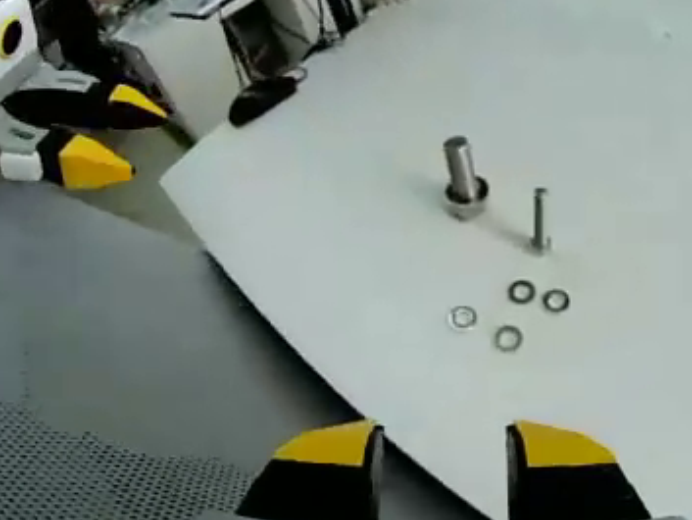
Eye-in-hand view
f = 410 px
Q: How far does the camera sit from the nut at pixel (463, 175)? (Unit: metres) Answer in JSON.
A: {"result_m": 0.299}
Q: Between the slim upright threaded stud at pixel (540, 220) and the spot at pixel (602, 46), which is nearer the lens? Answer in JSON.
A: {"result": "slim upright threaded stud at pixel (540, 220)"}
Q: The spot at pixel (291, 55) — depth? (Unit: metres) Answer in JSON.
A: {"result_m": 2.597}
Q: For the spot at pixel (216, 104) and the spot at pixel (314, 448), how much farther from the camera is the first? (Unit: metres) Answer in JSON.
A: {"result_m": 2.125}
Q: What's the z-distance of the spot at pixel (183, 271) from the camera? (Unit: metres) Answer in JSON.
A: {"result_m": 0.402}
Q: How far back from the lens is the spot at pixel (561, 132)? (Unit: metres) Answer in JSON.
A: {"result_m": 0.346}
